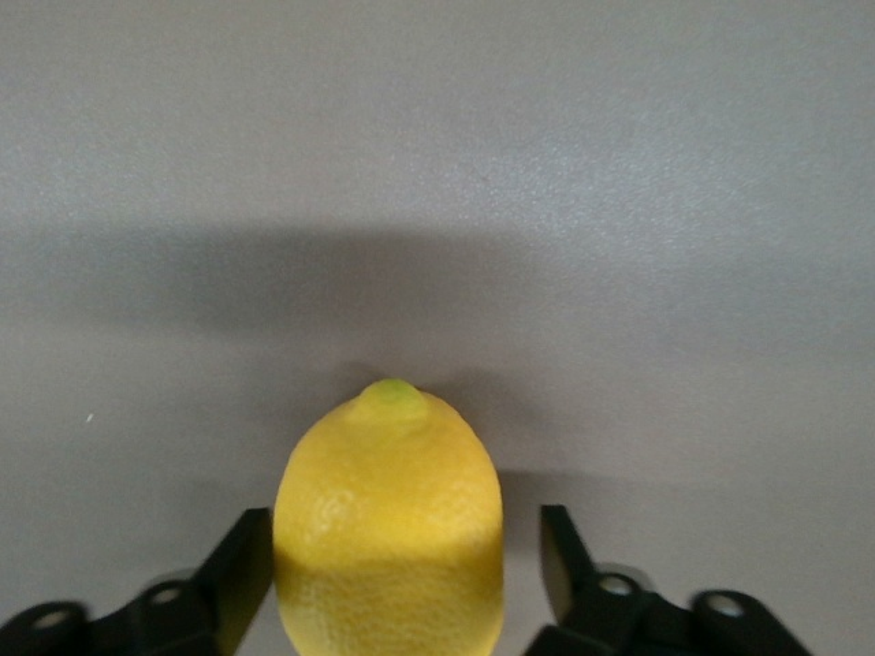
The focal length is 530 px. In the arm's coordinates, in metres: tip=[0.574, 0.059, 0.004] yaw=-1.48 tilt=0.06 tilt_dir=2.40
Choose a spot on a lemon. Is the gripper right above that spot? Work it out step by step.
Lemon: at (387, 511)
Spot straight below the gripper: (406, 522)
Error right in the picture ≈ 0.000 m
Error up in the picture ≈ 0.024 m
Picture right, in the arm's axes = (cos(yaw), sin(yaw)) = (cos(-1.48), sin(-1.48)) = (0.091, -0.996)
Picture up, in the arm's axes = (-sin(yaw), cos(yaw)) = (0.996, 0.091)
Move = error right × picture right + error up × picture up = 0.000 × (0.091, -0.996) + 0.024 × (0.996, 0.091) = (0.024, 0.002) m
Target = tip + move = (0.574, 0.059) + (0.024, 0.002) = (0.598, 0.061) m
Length of the move = √(0.024² + 0.002²) = 0.024 m
Lined up (within 0.02 m)? 0.024 ≥ 0.02, so no
